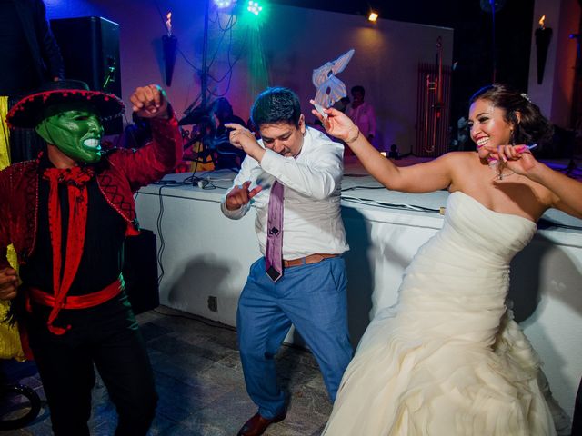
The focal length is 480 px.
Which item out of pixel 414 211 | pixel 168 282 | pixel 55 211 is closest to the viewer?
pixel 55 211

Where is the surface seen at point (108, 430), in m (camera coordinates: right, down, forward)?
(-1.00, 1.16, 2.62)

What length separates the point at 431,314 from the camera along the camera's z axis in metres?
1.78

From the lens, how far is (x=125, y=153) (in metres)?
2.10

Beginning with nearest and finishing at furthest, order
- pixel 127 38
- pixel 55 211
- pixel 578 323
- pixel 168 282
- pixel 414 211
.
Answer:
pixel 55 211, pixel 578 323, pixel 414 211, pixel 168 282, pixel 127 38

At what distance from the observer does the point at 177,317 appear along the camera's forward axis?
4.26m

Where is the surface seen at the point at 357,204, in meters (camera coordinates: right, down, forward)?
(0.45, -0.09, 3.21)

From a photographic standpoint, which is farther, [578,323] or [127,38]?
[127,38]

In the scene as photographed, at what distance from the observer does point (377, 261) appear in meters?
3.07

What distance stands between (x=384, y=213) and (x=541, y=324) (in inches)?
41.5

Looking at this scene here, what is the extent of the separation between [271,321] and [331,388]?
444 mm

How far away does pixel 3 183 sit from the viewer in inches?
73.7

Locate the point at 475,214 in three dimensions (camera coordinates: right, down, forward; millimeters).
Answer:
(676, -12, 1753)

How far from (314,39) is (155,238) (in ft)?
25.6

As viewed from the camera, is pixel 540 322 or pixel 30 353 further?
pixel 540 322

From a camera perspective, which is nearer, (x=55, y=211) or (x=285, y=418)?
(x=55, y=211)

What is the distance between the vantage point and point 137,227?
6.57 feet

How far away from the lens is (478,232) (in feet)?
5.73

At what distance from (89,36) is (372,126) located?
630 cm

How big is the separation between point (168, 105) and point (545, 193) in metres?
1.49

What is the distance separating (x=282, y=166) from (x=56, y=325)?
1.05 metres

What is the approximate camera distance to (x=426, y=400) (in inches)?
61.2

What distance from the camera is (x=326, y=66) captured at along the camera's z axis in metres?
2.04
